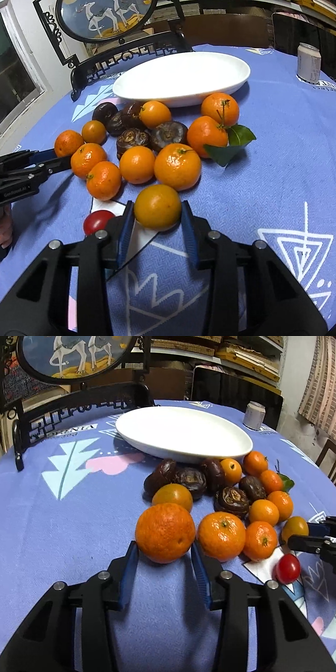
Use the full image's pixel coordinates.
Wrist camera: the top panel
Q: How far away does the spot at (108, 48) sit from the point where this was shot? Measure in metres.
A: 1.049
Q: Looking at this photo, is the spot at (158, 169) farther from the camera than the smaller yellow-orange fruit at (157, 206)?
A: yes
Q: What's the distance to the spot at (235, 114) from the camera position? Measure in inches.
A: 6.2
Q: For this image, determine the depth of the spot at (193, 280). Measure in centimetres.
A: 9.4
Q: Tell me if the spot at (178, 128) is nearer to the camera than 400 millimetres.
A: yes
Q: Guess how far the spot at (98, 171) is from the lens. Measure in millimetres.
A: 138
